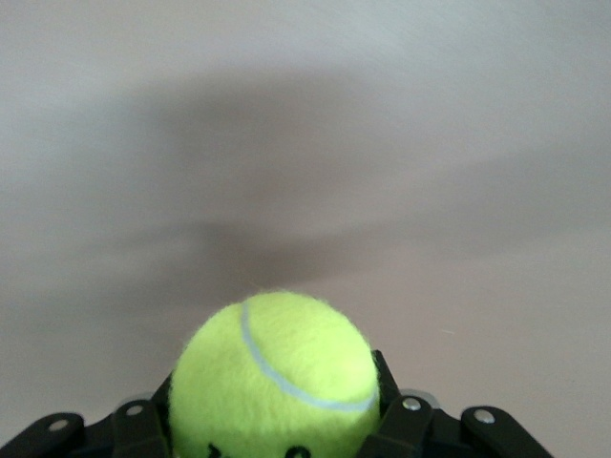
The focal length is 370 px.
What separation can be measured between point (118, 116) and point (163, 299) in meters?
0.138

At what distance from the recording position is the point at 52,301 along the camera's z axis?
29.2 cm

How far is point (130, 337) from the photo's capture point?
30.5 centimetres

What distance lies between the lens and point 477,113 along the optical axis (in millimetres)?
226

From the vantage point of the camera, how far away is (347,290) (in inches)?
11.04

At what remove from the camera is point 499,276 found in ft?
0.893

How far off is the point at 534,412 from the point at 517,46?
1.007 feet

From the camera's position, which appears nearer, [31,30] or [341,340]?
[341,340]

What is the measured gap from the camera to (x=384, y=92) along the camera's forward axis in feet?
0.728

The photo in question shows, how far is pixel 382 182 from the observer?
0.245 meters

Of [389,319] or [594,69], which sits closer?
[594,69]

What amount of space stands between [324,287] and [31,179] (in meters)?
0.218

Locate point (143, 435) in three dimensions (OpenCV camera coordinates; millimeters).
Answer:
(-43, 54, 96)

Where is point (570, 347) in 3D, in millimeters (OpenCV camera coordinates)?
(214, 96, 298)

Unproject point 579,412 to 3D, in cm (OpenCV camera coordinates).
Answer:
(24.4, 16.3, 32.8)

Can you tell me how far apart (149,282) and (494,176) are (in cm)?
25.9

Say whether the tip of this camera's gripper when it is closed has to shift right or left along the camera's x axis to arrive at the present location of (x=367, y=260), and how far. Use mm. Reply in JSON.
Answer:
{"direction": "right", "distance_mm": 54}

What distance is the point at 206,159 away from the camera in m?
0.242

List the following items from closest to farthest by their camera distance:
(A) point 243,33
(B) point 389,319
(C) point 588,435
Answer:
1. (A) point 243,33
2. (B) point 389,319
3. (C) point 588,435

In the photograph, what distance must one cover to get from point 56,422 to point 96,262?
7.82 inches

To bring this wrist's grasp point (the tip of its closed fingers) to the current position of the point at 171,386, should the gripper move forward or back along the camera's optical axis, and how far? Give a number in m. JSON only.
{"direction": "back", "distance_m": 0.047}

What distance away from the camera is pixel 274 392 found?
99mm

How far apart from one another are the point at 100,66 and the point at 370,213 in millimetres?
192

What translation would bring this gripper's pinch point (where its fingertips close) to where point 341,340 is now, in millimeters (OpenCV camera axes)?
(21, -26, -51)

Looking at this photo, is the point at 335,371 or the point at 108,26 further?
the point at 108,26

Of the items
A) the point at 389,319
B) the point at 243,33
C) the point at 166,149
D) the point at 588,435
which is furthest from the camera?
the point at 588,435

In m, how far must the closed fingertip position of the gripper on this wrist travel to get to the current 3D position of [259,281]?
0.120
